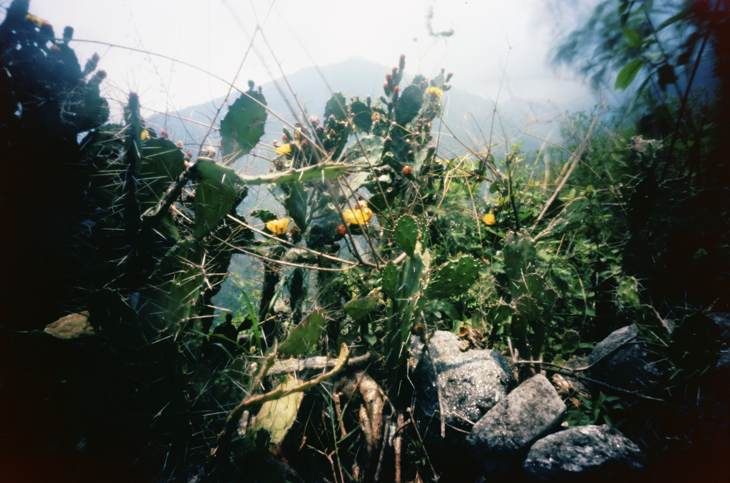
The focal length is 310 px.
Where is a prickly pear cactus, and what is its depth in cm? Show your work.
Pixel: (243, 124)
Endpoints: (228, 162), (253, 81)
Size in the image = sqrt((253 - 228)^2 + (162 - 81)^2) = 85 px
Physical size ≈ 22.6 cm
Distance = focal length * physical size / size in the image = 310 * 22.6 / 85 = 82.4 cm
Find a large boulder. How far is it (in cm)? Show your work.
Pixel: (457, 380)
Endpoints: (411, 362), (503, 397)
Size in the image = sqrt((503 - 411)^2 + (397 - 362)^2) = 98 px
Physical size ≈ 27.0 cm
Distance = focal length * physical size / size in the image = 310 * 27.0 / 98 = 85.4 cm
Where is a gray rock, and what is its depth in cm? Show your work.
Pixel: (516, 425)
Endpoints: (480, 460), (554, 388)
Size in the image = sqrt((554 - 480)^2 + (460 - 388)^2) = 103 px
Physical size ≈ 24.1 cm
Distance = focal length * physical size / size in the image = 310 * 24.1 / 103 = 72.5 cm
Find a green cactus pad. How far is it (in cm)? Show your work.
Pixel: (299, 174)
Endpoints: (241, 180), (349, 167)
Size in the image = sqrt((349 - 241)^2 + (180 - 167)^2) = 109 px
Physical size ≈ 24.8 cm
Distance = focal length * physical size / size in the image = 310 * 24.8 / 109 = 70.5 cm
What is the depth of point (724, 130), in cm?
59.9
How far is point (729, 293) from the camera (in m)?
0.648
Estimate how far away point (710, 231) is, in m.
0.640
